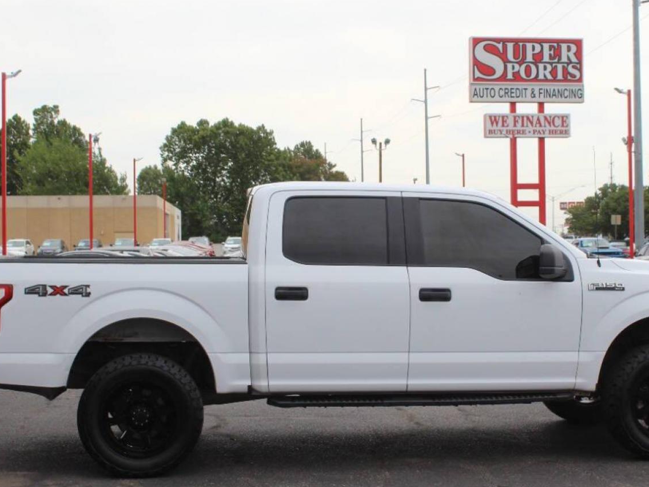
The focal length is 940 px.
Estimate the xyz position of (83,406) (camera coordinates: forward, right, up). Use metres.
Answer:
(6.44, -1.62, -1.10)

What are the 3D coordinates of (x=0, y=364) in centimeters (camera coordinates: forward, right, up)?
(653, -221, -82)

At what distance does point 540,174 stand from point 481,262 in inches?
719

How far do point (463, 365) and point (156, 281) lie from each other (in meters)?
2.21

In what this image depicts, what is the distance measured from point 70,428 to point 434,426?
126 inches

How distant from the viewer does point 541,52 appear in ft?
87.1

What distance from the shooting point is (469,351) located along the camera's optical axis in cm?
663

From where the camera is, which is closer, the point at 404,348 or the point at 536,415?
the point at 404,348

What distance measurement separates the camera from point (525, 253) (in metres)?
6.82

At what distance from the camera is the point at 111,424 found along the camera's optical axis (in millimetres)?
6601

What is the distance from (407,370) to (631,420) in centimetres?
170

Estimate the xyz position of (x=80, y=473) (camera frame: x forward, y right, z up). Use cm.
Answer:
(678, -172, -163)

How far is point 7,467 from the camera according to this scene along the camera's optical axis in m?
6.97

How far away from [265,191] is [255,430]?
8.03 ft

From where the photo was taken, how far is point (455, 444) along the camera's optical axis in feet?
24.9

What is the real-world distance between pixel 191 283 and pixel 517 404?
14.0 ft

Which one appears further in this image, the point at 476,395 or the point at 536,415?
the point at 536,415

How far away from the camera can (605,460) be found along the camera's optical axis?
6.98 metres

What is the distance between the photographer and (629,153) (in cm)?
4518

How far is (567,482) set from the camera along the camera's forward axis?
6.35 meters

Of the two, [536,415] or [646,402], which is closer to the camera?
[646,402]
